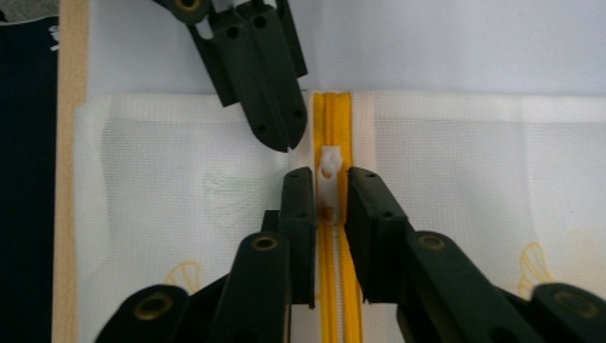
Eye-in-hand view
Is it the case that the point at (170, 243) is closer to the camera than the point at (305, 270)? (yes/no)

no

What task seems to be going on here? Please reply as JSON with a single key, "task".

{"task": "opening or closing a zipper on a white mesh item"}

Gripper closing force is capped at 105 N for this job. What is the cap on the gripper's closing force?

105 N

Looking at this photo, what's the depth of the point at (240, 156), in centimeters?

about 11.2 centimeters

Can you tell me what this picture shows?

Dark robot gripper fingers are positioned around a white slider on a yellow zipper set in white mesh fabric, with another dark gripper part reaching in from the top.

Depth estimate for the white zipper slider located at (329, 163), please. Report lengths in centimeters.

about 9.8 centimeters

